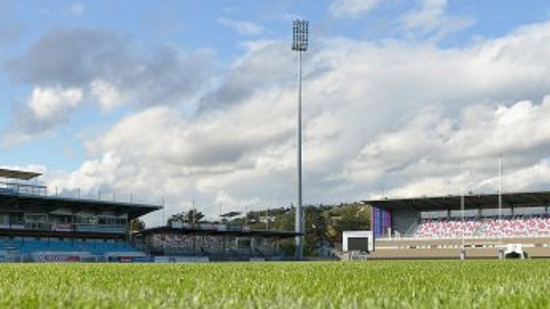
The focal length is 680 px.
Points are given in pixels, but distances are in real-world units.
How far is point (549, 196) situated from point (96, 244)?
40801 mm

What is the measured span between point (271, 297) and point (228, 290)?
838 millimetres

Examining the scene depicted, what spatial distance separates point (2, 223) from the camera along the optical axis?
181 ft

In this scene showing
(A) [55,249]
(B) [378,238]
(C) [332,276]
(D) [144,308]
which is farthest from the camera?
(B) [378,238]

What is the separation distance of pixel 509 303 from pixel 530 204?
209 feet

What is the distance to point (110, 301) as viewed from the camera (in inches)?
170

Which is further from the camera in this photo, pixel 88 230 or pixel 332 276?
pixel 88 230

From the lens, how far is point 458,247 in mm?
63077

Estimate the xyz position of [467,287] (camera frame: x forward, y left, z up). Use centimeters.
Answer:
(579, -170, -117)

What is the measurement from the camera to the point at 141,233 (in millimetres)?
63665

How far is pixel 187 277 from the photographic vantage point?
8450 millimetres

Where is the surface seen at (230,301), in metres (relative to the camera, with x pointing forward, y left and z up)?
(4.24, 0.27, -0.92)

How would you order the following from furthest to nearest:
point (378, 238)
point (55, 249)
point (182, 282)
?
point (378, 238) → point (55, 249) → point (182, 282)

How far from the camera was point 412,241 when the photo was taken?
2581 inches

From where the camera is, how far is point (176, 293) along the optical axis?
5.34 metres

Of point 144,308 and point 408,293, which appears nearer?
point 144,308

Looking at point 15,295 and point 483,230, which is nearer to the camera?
point 15,295

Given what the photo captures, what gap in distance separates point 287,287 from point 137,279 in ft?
8.95

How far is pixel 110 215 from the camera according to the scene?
62.6 m

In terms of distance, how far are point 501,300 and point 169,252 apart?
57005 millimetres

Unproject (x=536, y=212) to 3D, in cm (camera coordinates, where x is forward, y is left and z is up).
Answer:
(6245, -2497, -555)

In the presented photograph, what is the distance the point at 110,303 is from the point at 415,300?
1.91m

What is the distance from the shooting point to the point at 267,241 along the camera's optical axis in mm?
73210
